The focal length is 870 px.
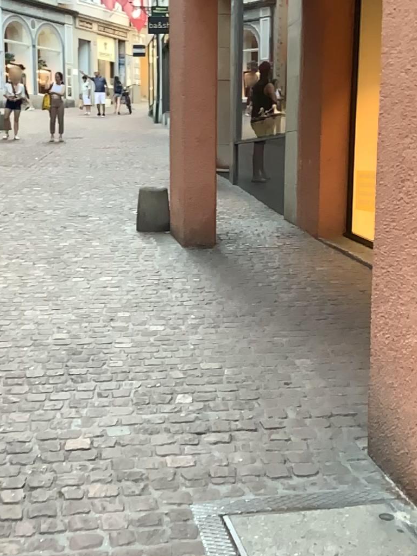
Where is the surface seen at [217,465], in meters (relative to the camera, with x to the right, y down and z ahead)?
(0.03, 0.68, 3.16)

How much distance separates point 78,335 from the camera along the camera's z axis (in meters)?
4.71

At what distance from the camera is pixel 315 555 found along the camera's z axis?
2.55 metres

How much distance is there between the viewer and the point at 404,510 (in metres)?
2.83

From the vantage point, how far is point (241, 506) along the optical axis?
112 inches

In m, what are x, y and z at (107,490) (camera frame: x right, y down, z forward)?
(-0.34, 0.72, 2.95)

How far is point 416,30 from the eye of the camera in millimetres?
2725

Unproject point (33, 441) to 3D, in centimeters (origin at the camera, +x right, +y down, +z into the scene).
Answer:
(-67, 63, 336)

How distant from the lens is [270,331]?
4746mm

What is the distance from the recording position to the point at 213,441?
337 cm

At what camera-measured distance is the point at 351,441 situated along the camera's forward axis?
338 centimetres

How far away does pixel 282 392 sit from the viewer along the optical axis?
386cm
